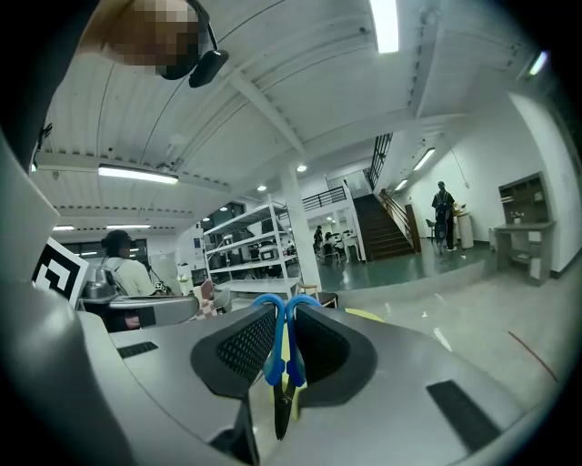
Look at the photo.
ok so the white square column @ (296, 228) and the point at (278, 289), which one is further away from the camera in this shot white square column @ (296, 228)
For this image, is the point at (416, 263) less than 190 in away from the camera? Yes
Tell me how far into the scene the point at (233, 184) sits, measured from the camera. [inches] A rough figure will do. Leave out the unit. 111
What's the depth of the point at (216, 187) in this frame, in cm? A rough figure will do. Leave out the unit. 257
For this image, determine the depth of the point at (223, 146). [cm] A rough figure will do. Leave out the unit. 172
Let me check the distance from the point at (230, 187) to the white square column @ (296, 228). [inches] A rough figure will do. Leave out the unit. 71
